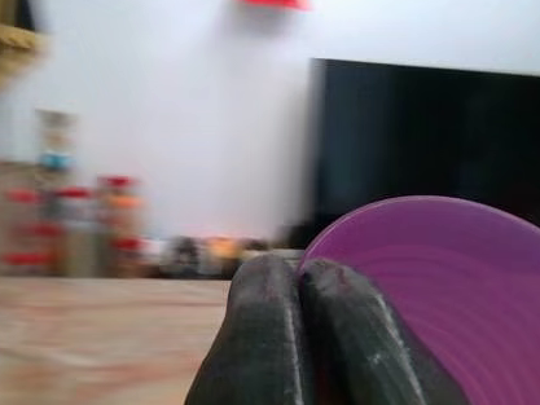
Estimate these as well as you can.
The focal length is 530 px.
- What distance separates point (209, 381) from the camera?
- 6.1 cm
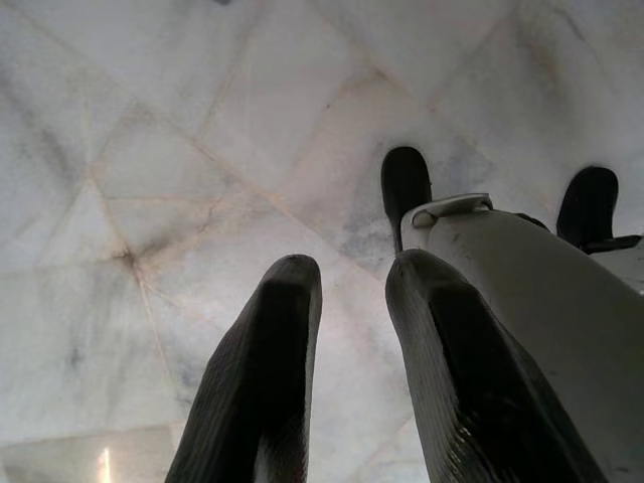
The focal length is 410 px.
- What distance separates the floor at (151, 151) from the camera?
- 64.6 cm
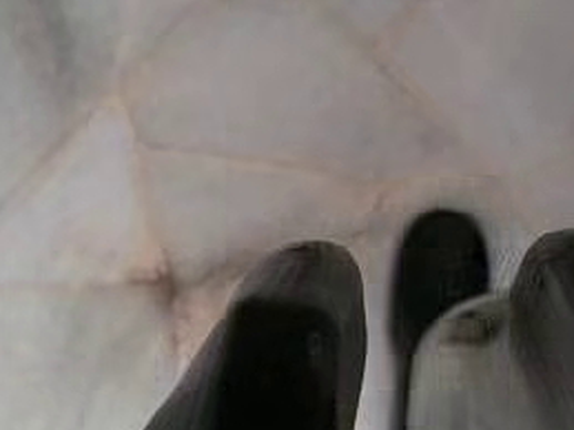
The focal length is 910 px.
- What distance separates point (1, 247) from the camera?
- 67.8 cm
